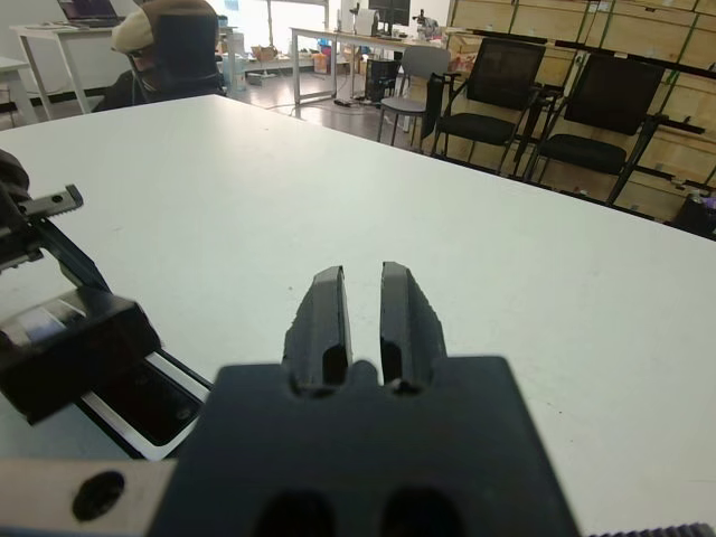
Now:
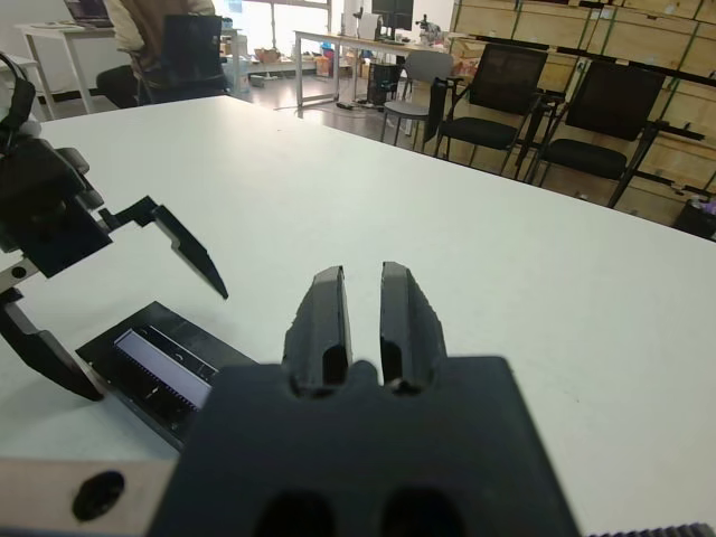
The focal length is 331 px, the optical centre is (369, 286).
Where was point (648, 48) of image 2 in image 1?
[646, 41]
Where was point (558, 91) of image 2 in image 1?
[557, 85]
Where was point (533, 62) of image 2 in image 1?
[530, 56]
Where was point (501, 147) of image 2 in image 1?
[500, 142]
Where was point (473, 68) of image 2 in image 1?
[471, 63]
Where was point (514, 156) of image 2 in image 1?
[512, 151]
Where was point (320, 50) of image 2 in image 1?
[317, 47]
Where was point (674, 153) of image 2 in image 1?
[673, 147]
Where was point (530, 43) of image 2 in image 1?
[528, 36]
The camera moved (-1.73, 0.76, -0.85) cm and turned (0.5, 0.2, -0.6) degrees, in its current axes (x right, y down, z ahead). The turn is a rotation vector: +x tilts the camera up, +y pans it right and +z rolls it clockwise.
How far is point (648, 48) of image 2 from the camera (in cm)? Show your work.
Same point in image 1: (646, 41)
Lens distortion: too large to triangulate
Depth ≈ 201.0 cm
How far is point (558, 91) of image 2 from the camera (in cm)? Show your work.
Same point in image 1: (557, 85)
Lens distortion: small
Without the rotation = (557, 85) rotated by (-0.5, -0.2, 0.6) degrees = (557, 91)
Shift in x = 557 - 558 = -1 px, too small to triangulate
Depth ≈ 245.9 cm
